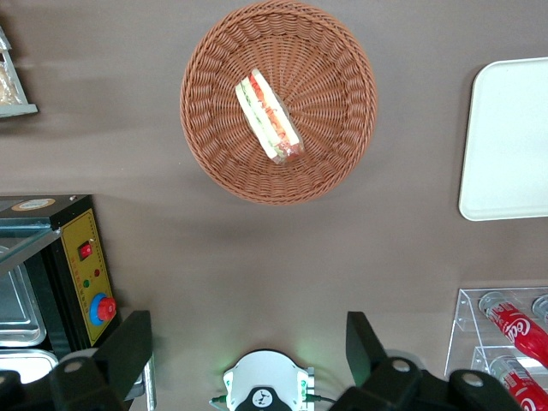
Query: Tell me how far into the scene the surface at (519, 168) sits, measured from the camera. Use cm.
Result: It's roughly 57.0 centimeters from the lens.
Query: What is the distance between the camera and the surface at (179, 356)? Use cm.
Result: Estimated at 73.3 centimeters.
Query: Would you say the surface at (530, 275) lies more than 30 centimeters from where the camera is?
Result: Yes
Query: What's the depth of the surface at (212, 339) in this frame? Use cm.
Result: Approximately 71.5 centimeters.
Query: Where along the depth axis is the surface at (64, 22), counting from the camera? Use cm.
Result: 50.8 centimeters, roughly.
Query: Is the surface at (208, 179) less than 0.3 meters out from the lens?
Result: No
